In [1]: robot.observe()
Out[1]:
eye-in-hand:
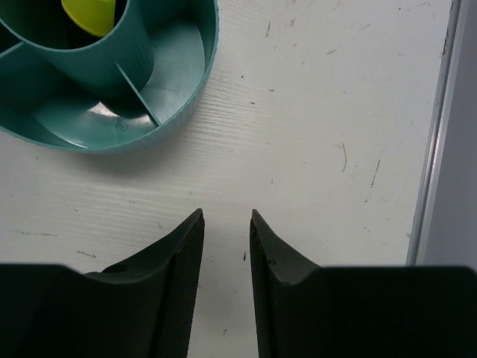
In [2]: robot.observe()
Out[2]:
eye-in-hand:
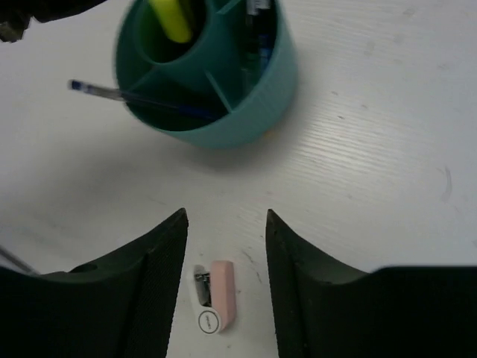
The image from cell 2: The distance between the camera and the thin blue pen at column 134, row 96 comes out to 24.0cm.
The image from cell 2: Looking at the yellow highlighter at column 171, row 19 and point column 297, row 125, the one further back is point column 297, row 125.
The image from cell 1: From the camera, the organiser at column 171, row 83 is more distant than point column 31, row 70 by 5.7cm.
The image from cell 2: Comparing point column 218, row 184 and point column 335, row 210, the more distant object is point column 218, row 184.
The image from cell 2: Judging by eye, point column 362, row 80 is 26.9cm from the camera.
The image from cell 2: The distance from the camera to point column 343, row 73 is 27.6cm.
